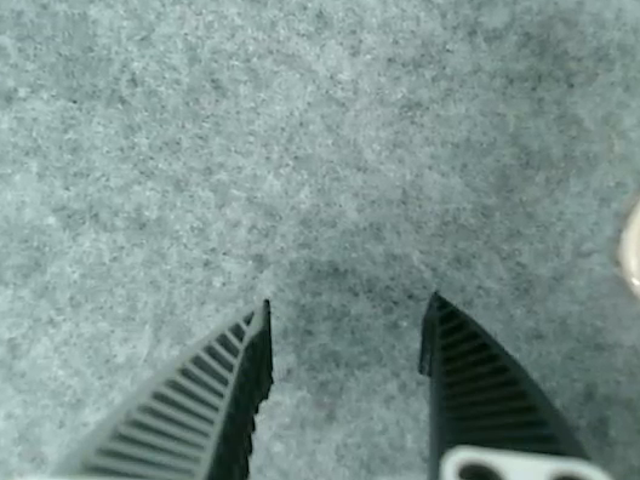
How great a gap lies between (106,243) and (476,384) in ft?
0.270

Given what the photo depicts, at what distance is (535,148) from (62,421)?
122mm

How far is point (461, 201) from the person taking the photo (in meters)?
0.127

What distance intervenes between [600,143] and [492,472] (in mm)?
86

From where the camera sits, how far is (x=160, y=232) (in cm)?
12.3

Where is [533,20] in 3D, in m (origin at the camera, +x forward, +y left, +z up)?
(0.126, -0.049, 0.051)

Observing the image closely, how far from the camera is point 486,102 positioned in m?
0.127

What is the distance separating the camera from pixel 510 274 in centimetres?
12.9

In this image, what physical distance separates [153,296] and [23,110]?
0.049 meters

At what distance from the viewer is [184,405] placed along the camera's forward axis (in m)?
0.090

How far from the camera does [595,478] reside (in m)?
0.074

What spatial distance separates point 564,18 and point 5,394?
0.495ft

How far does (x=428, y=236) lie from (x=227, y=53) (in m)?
0.062

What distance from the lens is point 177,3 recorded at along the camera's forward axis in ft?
0.398

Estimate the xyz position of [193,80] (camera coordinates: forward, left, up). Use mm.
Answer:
(122, 28, 36)

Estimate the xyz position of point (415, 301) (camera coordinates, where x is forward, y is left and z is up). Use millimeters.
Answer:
(128, -22, -14)

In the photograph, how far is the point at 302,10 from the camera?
12.3cm

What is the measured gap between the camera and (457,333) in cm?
10.9
